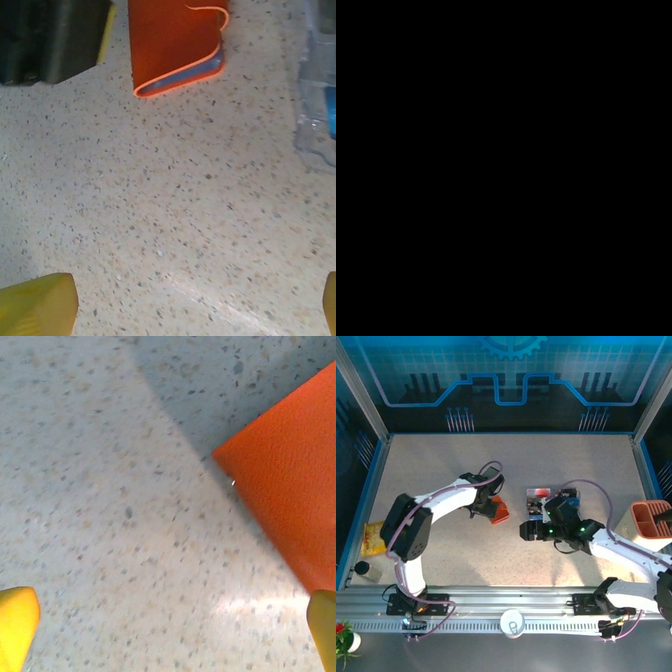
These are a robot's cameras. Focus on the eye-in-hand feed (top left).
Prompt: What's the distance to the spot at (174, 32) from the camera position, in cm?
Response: The distance between the lens and the spot at (174, 32) is 21.3 centimeters.

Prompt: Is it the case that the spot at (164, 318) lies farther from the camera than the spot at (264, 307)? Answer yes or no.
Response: yes

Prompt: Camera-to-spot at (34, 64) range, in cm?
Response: In this image, the depth of the spot at (34, 64) is roughly 16.5 centimeters.

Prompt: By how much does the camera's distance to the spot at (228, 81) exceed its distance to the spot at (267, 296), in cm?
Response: With the spot at (267, 296) set to zero depth, the spot at (228, 81) sits at 2.8 centimeters.

